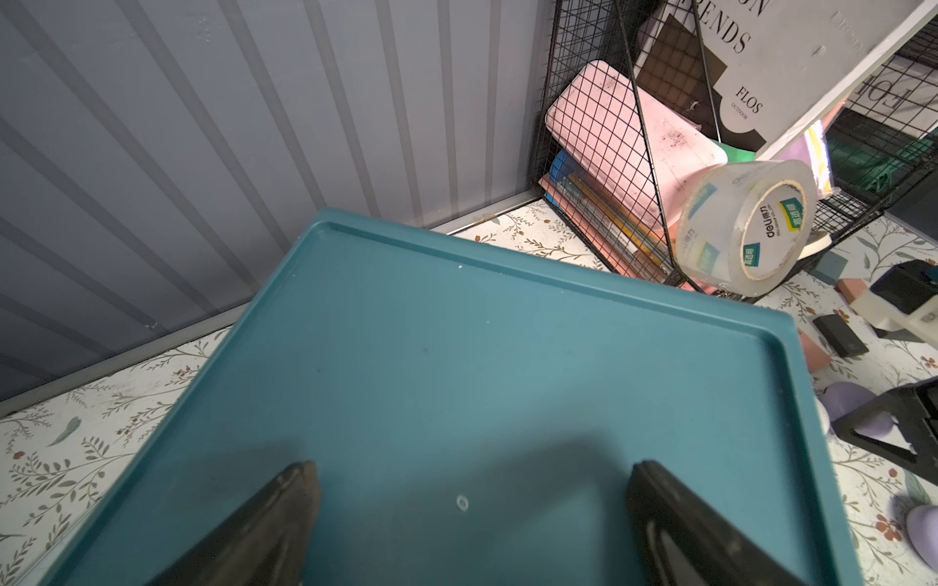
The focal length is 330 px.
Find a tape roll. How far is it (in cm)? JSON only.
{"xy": [747, 216], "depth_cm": 26.1}
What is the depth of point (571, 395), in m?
0.111
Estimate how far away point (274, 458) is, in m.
0.101
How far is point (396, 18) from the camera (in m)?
0.288
